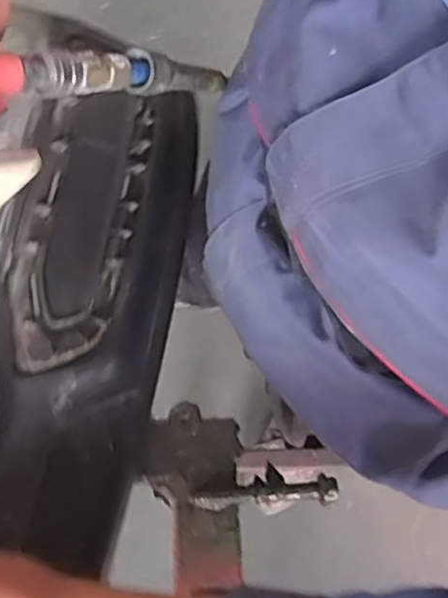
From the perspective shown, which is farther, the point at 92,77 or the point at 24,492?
the point at 24,492

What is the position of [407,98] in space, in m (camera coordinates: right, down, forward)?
(0.069, -0.076, 0.258)

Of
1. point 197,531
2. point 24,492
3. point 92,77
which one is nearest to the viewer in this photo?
point 92,77

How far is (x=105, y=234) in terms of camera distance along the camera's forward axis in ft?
1.65

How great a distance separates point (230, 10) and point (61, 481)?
1341 millimetres

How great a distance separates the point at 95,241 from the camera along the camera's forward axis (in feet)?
1.64

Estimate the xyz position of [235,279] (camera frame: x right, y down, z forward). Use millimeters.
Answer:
(6, -13, 435)

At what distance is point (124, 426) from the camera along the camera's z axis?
0.46 metres

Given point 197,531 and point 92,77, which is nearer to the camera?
point 92,77

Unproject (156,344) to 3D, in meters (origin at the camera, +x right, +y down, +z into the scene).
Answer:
(-0.049, 0.032, 0.490)

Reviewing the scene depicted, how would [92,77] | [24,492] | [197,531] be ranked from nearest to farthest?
[92,77], [24,492], [197,531]

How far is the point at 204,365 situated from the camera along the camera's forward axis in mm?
1220

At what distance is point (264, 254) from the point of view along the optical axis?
0.41 metres

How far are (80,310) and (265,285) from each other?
136 mm

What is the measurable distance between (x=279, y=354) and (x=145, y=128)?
22.4cm

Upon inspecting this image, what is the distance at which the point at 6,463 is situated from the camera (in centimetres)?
42.8

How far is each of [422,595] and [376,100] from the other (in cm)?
21.3

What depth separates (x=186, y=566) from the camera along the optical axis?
0.46 meters

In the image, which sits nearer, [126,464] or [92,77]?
[92,77]

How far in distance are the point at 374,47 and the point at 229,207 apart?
16.8cm

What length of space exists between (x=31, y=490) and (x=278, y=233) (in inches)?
8.69

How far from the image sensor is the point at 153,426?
1.575 feet

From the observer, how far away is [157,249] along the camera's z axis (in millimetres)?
504
